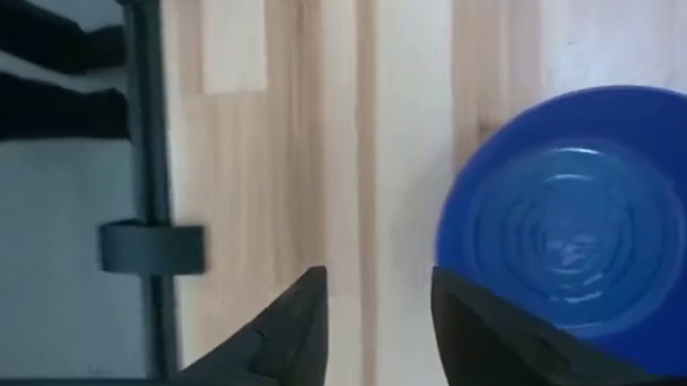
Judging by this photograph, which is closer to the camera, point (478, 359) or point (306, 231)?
point (478, 359)

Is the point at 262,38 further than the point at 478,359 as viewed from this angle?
Yes

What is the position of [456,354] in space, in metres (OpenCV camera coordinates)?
(0.023, 0.032, 0.089)

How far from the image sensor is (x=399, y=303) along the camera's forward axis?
208mm

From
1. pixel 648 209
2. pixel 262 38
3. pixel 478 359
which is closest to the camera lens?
pixel 478 359

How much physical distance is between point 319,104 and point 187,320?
0.127m

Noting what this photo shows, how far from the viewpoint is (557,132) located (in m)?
0.181

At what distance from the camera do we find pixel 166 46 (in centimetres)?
21.9

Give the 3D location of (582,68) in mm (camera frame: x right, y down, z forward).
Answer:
(100, -52, 190)

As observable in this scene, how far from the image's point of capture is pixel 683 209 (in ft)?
0.588

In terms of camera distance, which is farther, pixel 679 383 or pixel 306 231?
pixel 306 231

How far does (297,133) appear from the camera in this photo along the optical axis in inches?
8.32

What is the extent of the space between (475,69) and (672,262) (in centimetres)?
11.2

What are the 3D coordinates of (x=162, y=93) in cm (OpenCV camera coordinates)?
(-8.9, -4.9, 22.0)

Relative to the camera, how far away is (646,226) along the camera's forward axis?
0.607 ft

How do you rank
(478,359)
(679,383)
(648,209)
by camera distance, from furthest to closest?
1. (648,209)
2. (478,359)
3. (679,383)

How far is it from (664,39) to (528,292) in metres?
0.118

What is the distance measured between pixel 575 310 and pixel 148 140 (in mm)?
213

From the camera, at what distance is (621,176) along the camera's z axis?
187mm

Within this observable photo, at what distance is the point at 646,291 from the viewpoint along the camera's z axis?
0.186m

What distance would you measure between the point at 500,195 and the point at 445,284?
0.111m

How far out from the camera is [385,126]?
0.205 metres

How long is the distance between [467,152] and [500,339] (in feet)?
0.457
